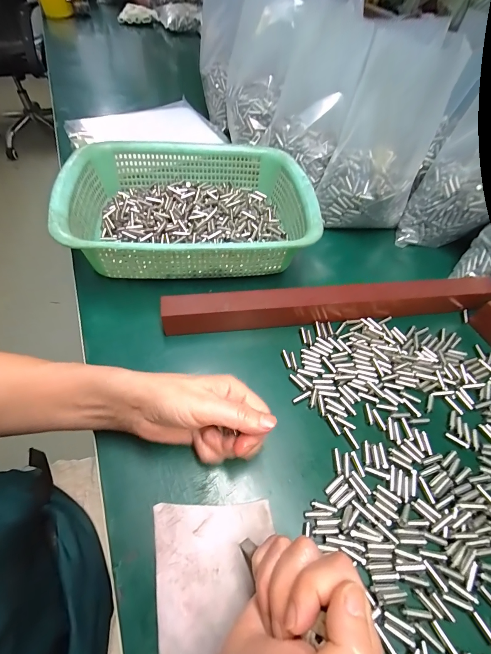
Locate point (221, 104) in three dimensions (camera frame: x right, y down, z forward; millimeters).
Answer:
(-48, -442, 594)

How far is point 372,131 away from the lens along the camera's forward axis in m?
0.42

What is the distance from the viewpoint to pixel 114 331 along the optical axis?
32.8 centimetres

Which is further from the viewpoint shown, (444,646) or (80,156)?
(80,156)

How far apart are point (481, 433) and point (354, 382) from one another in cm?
12.6

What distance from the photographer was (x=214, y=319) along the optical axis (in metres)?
0.32

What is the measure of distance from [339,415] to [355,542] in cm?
10.1

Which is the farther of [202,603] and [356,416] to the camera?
[356,416]

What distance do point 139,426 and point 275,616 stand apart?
5.56 inches

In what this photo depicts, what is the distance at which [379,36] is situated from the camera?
0.35 metres

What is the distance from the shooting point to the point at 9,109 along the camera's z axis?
73.94 inches

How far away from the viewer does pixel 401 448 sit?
277 millimetres

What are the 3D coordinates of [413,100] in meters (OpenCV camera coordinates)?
(0.214, -0.288, 0.381)

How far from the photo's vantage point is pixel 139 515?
0.766 ft

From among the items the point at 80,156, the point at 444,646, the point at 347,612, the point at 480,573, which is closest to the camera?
the point at 347,612

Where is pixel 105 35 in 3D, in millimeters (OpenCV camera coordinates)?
(-462, -958, 986)

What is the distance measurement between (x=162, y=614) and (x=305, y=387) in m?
0.20

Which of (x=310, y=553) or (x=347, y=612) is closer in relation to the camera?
(x=347, y=612)

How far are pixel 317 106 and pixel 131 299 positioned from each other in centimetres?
37.2

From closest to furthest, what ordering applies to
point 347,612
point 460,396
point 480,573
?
1. point 347,612
2. point 480,573
3. point 460,396

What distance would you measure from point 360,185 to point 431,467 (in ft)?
1.13

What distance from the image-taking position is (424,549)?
232 mm

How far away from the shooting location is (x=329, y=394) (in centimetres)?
30.2
